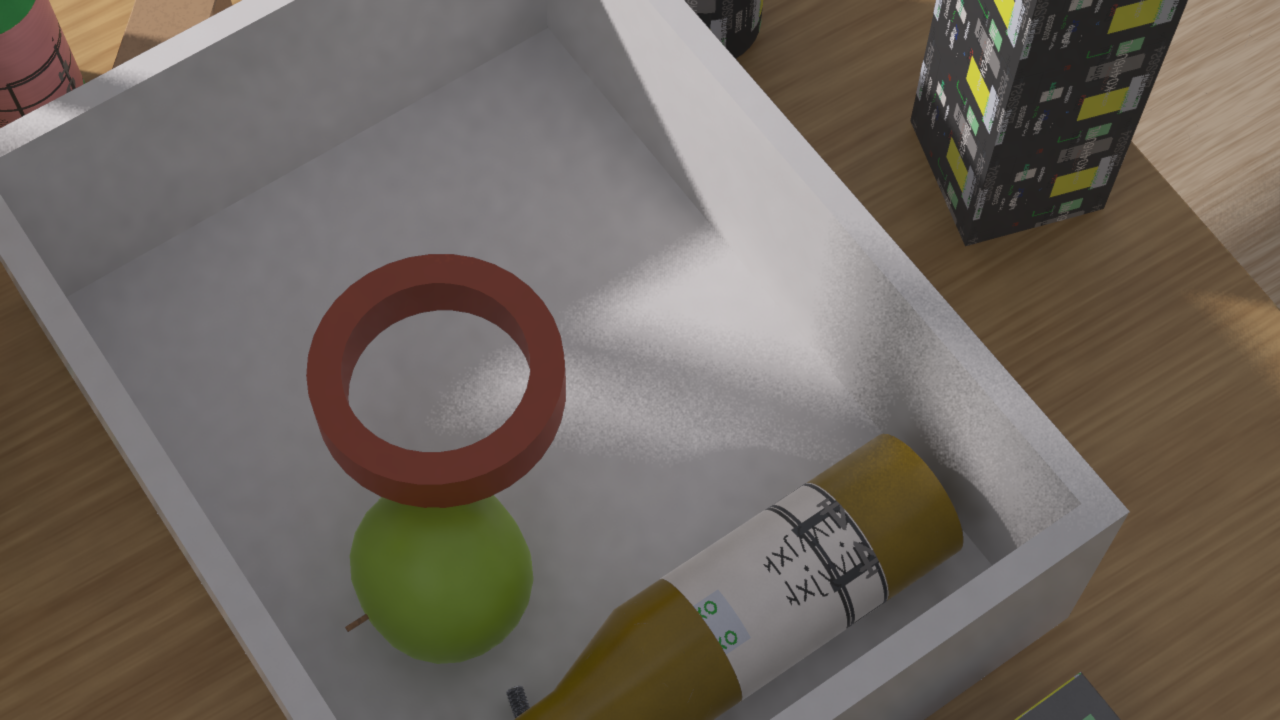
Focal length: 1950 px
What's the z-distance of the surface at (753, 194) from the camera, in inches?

33.9 inches.

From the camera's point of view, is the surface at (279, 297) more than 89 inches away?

Nope.

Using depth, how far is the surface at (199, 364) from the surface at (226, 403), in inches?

1.0 inches.

